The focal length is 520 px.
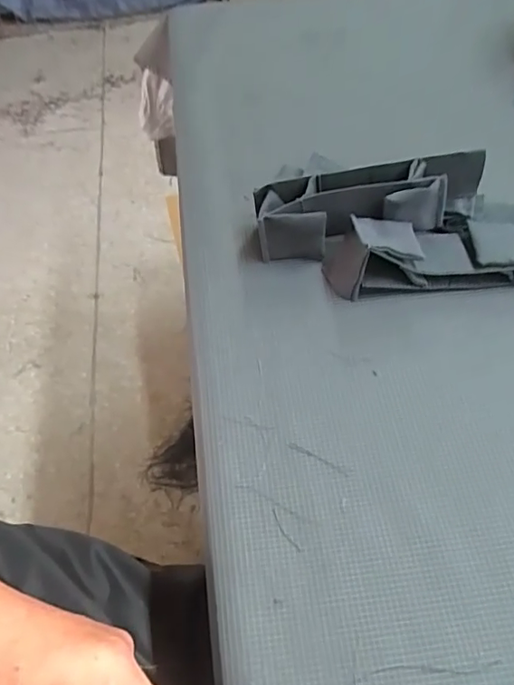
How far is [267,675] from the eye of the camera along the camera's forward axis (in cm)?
25.8

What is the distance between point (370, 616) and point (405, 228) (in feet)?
0.90

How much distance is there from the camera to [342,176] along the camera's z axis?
1.326ft

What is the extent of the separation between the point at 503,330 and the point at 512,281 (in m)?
0.05

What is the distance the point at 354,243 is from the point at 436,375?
0.412ft

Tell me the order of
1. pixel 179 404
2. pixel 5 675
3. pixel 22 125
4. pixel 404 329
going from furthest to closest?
pixel 22 125, pixel 179 404, pixel 404 329, pixel 5 675

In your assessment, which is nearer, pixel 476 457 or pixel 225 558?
pixel 225 558

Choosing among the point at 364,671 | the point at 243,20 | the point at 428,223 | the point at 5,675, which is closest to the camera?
the point at 5,675

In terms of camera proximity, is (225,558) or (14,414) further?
(14,414)

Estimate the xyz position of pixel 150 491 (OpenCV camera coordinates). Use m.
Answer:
(-0.241, 0.341, 1.170)

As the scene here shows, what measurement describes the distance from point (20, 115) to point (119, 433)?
188.1 centimetres

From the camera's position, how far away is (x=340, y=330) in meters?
0.39

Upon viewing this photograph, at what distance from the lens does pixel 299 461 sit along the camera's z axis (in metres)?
0.33

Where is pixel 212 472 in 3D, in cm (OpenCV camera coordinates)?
(-2.8, 8.4, 32.7)

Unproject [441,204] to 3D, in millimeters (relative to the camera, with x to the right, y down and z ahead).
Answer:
(147, -109, 410)

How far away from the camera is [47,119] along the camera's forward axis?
2.38m

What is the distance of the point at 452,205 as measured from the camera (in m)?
0.42

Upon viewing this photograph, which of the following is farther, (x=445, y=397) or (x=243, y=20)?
(x=243, y=20)

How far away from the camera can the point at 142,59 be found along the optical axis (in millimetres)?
809

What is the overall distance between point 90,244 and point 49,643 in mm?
1746

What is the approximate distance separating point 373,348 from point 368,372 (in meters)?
0.02

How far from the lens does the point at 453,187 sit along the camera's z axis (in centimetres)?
42.5

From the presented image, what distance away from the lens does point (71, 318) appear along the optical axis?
152.0 centimetres
